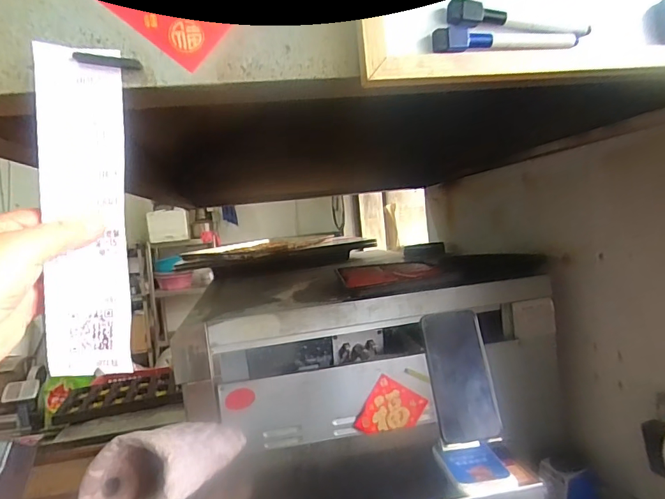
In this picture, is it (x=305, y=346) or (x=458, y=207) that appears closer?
(x=305, y=346)

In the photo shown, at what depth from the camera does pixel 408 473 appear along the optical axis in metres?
0.571

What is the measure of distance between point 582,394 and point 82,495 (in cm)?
102.5

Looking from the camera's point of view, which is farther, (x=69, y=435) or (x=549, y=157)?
(x=69, y=435)

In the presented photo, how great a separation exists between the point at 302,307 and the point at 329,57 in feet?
2.047

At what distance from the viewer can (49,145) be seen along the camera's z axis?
11.94 inches

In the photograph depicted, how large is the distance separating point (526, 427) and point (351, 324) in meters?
0.460

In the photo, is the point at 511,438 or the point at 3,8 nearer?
the point at 3,8

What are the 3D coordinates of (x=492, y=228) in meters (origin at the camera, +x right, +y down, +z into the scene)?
(0.485, -0.063, 1.358)

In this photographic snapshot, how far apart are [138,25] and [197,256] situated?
59.97 inches

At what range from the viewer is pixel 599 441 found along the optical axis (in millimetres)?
1017

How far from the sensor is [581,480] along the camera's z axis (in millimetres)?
900

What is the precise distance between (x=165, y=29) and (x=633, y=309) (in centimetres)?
94.4

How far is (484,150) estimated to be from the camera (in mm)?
1285

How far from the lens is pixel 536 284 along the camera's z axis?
981 millimetres

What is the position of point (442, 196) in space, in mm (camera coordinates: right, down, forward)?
(433, -209, 1758)

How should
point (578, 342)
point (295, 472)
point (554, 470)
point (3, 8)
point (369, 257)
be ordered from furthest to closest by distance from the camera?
1. point (369, 257)
2. point (578, 342)
3. point (554, 470)
4. point (295, 472)
5. point (3, 8)

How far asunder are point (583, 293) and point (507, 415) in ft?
1.067

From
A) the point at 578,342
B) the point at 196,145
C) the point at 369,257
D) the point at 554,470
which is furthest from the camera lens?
the point at 369,257

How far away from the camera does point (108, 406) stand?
2153 mm

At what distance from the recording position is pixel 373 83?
0.331 meters

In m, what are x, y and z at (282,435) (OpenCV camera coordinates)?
(-0.101, 0.374, 0.899)

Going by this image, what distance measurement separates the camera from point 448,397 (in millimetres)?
563
